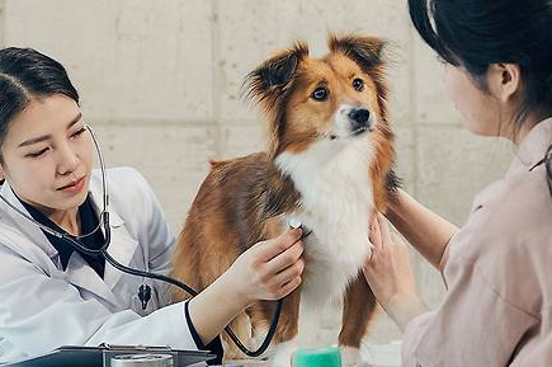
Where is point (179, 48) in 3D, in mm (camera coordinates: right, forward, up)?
(-389, 3964, 542)

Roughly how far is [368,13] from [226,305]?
2816mm

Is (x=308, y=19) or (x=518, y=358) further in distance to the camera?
(x=308, y=19)

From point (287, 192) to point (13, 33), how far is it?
2414mm

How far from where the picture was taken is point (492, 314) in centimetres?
123

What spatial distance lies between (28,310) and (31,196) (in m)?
0.24

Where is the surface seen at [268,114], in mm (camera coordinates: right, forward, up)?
(-13, 1707, 119)

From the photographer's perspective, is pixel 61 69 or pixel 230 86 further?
pixel 230 86

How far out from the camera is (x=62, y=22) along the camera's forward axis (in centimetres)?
381

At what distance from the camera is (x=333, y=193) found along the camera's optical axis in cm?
166

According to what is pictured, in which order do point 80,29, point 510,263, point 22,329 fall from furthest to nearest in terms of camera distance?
point 80,29, point 22,329, point 510,263

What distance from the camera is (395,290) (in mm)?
1654

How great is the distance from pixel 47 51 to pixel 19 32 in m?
0.13

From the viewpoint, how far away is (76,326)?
1648 mm

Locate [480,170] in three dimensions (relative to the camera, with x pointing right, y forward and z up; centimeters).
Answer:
(90, 438, 6)

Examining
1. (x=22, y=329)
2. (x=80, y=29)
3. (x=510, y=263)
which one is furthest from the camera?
(x=80, y=29)

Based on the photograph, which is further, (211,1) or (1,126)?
(211,1)

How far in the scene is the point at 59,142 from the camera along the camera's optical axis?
5.90ft

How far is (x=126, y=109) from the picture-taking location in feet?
12.8

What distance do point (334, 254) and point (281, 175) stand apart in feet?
0.54

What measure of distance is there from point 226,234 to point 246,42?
7.82 feet

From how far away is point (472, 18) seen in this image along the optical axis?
1.30 meters

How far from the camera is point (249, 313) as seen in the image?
174 cm
